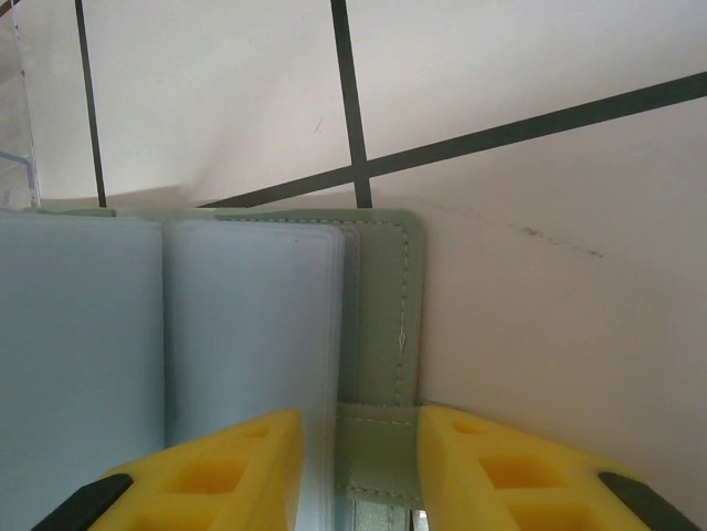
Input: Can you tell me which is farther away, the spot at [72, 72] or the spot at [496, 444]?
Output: spot at [72, 72]
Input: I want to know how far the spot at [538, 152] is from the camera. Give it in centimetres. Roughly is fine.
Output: 8
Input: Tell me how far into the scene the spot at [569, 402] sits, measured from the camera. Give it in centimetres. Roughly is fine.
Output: 8
